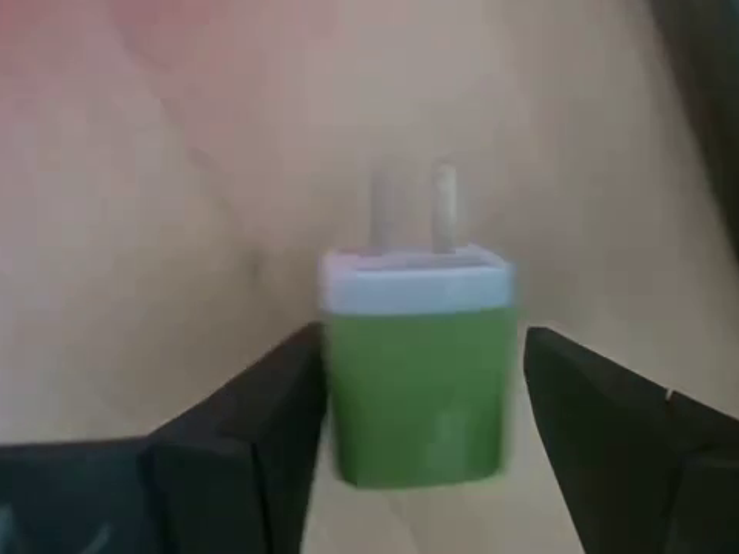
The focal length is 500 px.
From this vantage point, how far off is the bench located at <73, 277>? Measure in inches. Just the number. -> 4.2
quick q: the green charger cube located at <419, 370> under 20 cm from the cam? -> yes
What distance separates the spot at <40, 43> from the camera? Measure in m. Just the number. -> 0.096
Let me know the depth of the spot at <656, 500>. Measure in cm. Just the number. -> 6.4
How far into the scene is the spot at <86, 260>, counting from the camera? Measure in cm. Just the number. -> 10.5
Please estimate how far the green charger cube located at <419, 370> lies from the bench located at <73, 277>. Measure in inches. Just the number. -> 3.0
